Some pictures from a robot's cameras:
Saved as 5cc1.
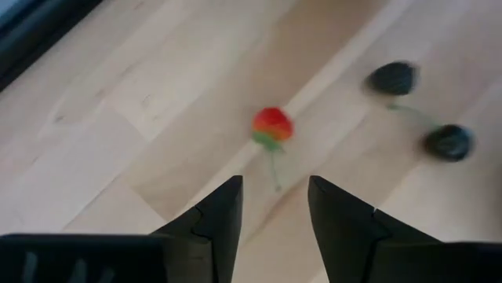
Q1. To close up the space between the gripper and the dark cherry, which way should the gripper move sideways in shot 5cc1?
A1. Right.

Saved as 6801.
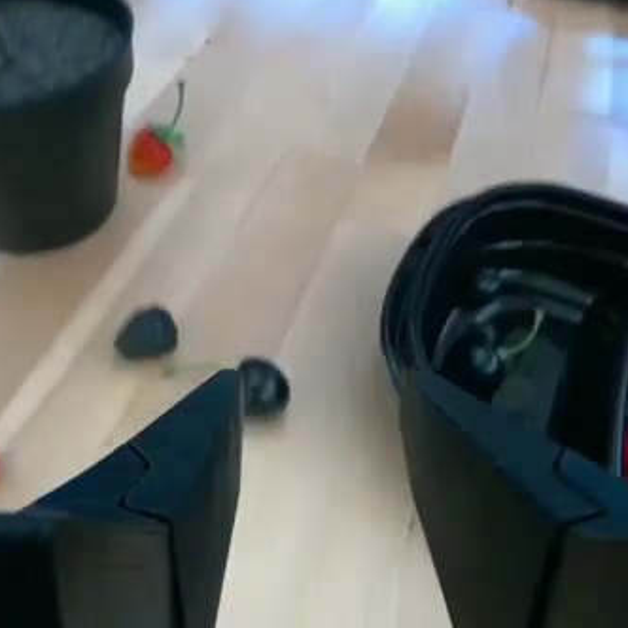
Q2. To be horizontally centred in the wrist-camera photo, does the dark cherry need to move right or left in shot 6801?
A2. Right.

